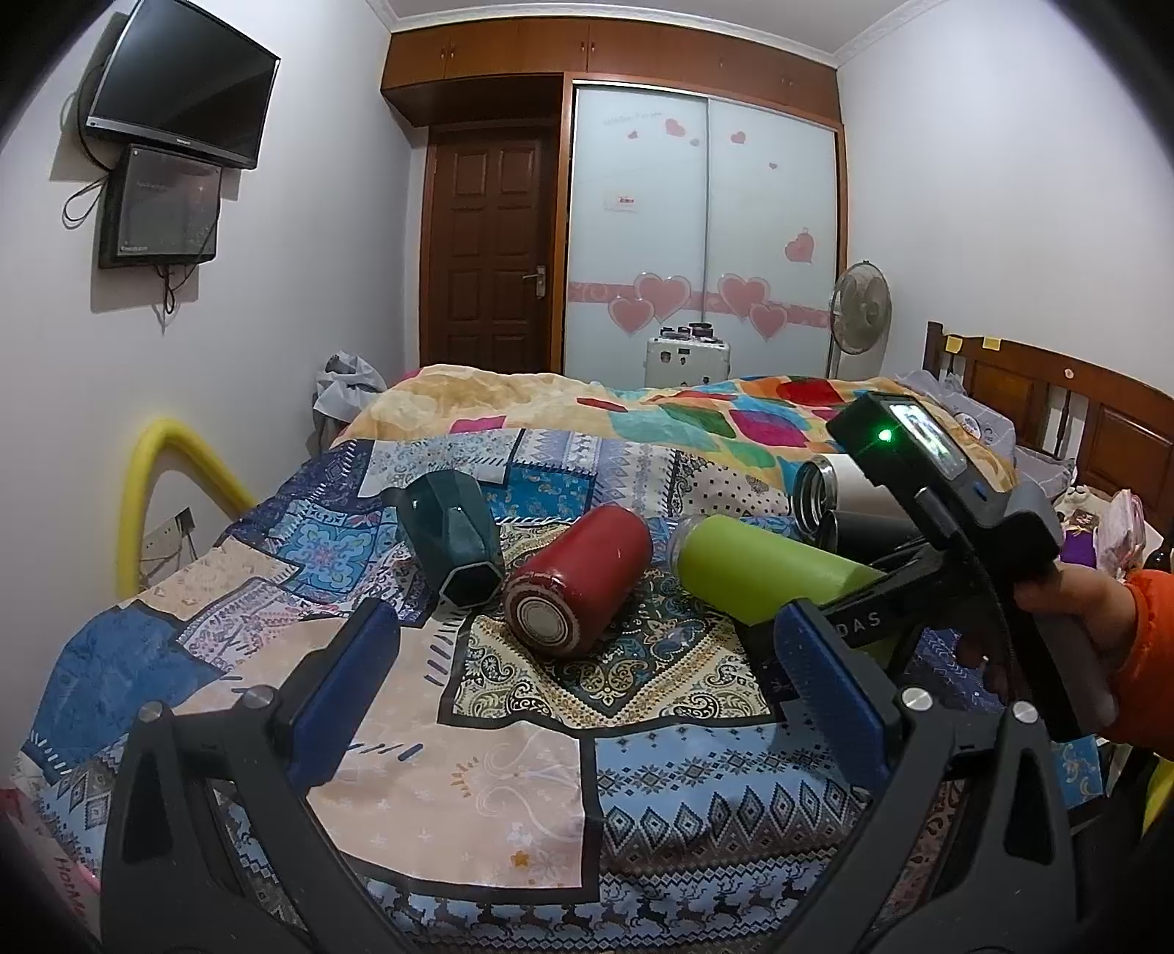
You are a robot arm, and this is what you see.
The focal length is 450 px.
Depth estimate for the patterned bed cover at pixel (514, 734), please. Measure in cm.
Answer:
18.3 cm.
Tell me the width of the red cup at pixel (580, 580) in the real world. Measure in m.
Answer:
0.058 m.
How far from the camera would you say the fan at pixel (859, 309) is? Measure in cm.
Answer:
158.7 cm.
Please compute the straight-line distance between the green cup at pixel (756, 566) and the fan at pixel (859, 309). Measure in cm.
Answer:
185.9 cm.
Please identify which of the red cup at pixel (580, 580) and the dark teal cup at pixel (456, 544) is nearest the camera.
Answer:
The red cup.
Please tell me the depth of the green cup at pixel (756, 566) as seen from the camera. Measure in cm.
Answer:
26.0 cm.
